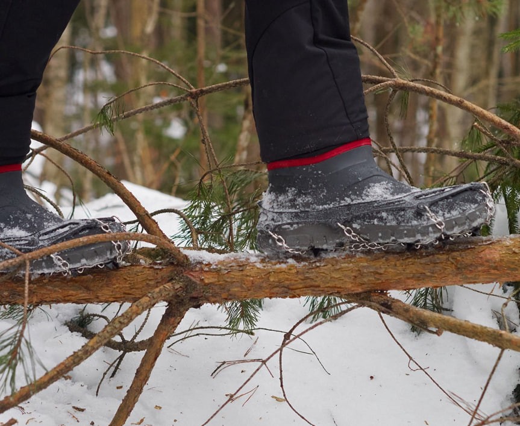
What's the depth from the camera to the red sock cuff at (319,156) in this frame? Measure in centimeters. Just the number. 101.2
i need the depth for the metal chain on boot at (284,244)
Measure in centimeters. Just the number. 100.6
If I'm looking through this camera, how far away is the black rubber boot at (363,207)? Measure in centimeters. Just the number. 98.7
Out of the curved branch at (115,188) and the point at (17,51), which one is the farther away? curved branch at (115,188)
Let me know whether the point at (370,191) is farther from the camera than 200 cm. no
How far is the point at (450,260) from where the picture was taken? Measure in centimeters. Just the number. 99.6
